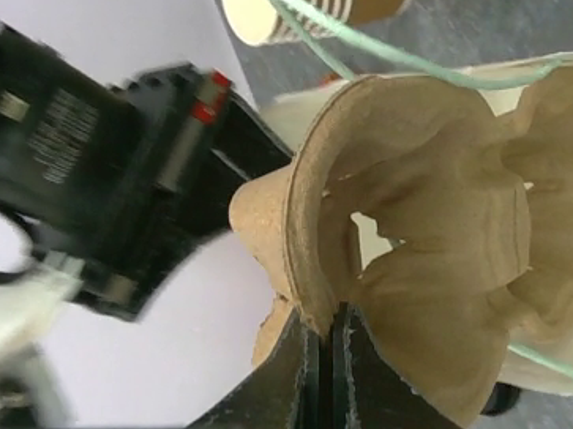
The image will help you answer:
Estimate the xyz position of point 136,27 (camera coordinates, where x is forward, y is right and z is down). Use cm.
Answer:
(89.0, -20.8, -26.1)

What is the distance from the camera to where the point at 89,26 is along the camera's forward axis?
2.827ft

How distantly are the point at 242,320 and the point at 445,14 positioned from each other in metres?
0.470

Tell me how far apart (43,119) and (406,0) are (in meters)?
0.476

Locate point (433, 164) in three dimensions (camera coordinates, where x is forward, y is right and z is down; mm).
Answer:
(169, 41, -14)

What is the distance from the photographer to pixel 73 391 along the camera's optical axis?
730mm

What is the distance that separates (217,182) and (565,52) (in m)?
0.350

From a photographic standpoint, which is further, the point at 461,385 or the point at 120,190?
the point at 120,190

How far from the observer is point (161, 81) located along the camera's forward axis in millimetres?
248

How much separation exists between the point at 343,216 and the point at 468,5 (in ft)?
1.502

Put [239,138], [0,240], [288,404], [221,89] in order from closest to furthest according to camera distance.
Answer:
[288,404]
[221,89]
[239,138]
[0,240]

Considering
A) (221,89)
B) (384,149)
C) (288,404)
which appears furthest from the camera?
(221,89)

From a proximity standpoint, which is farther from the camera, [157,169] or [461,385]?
[157,169]

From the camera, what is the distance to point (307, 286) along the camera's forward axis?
12.3 centimetres

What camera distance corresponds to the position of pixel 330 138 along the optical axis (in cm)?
12.6

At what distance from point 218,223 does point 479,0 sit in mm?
387

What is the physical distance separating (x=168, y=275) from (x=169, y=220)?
0.081 feet

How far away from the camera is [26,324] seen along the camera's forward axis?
0.227 m

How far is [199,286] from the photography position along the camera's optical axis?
0.826 meters

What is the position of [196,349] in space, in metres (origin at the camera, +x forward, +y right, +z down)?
(0.801, -0.114, 0.174)

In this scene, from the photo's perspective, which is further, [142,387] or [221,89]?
[142,387]

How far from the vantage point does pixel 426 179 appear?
17.0 centimetres

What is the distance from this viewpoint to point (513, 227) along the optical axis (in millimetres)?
183
